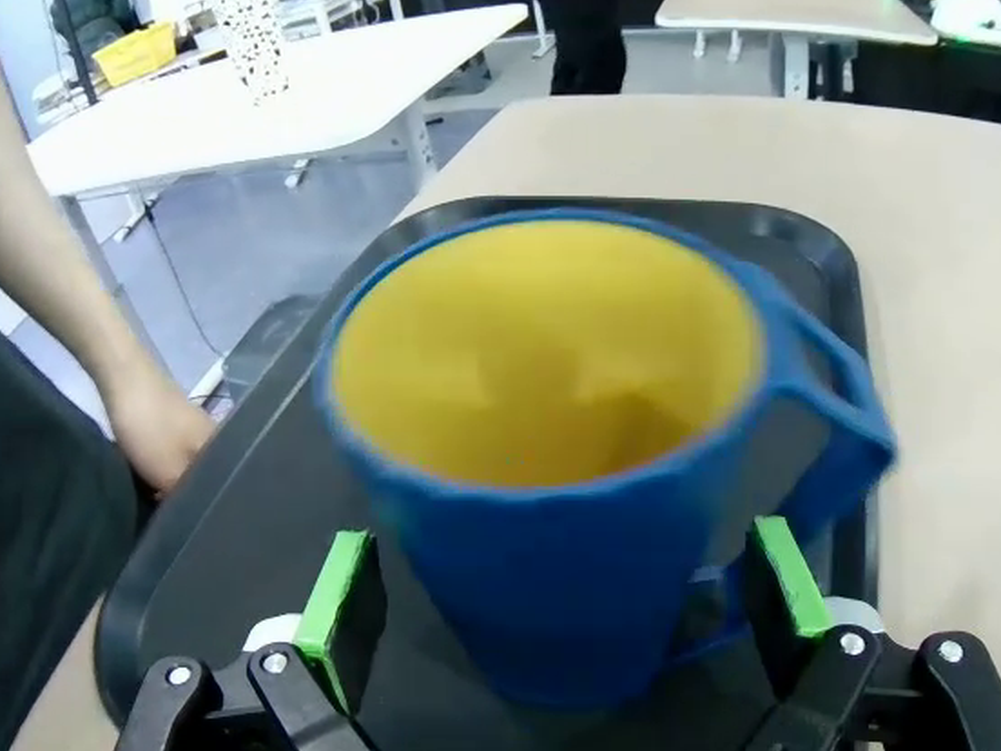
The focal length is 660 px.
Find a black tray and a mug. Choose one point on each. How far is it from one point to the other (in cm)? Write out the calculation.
Black tray: at (227, 557), depth ≈ 22.5 cm
Mug: at (550, 383), depth ≈ 15.0 cm
Offset in the image plane ≈ 14.7 cm
Depth offset = 22.5 - 15.0 = 7.5 cm
Total distance = √(offset in the image plane² + depth offset²) = √(14.7² + 7.5²) = 16.5 cm
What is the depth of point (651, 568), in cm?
10.7
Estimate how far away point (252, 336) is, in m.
1.18
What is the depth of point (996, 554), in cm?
18.7
